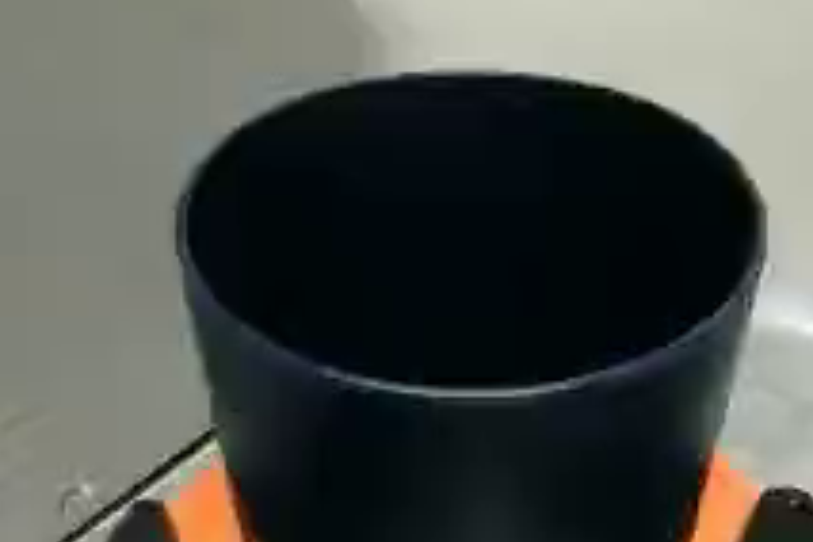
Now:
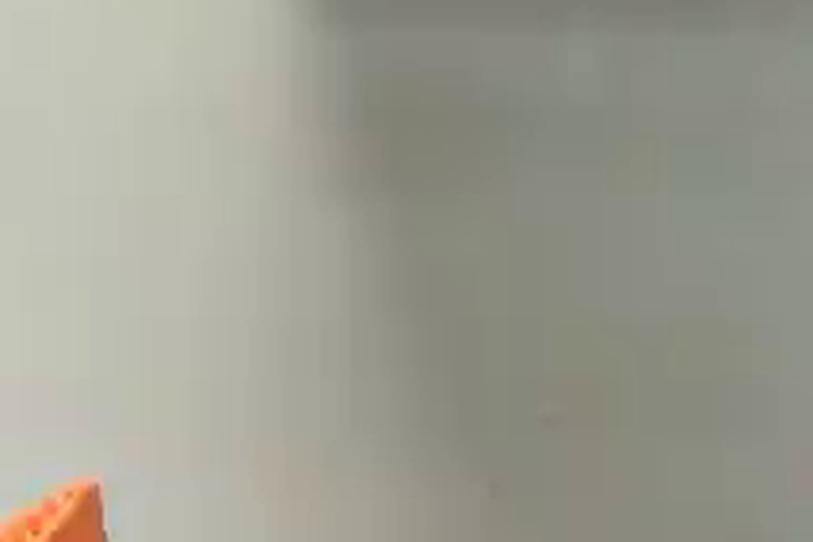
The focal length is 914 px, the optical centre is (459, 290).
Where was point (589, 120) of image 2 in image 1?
out of view
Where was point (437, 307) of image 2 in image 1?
out of view
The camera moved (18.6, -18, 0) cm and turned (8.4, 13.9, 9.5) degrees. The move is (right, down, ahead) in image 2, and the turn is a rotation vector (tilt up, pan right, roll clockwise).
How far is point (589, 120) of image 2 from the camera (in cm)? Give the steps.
In image 1: out of view, so can't triangulate
Depth ≈ 30.3 cm
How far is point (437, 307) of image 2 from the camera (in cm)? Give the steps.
In image 1: out of view, so can't triangulate
Depth ≈ 33.7 cm
